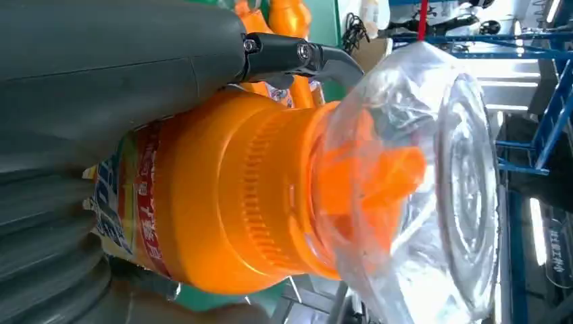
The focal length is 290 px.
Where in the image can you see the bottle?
(223,203)

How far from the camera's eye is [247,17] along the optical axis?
0.38 metres
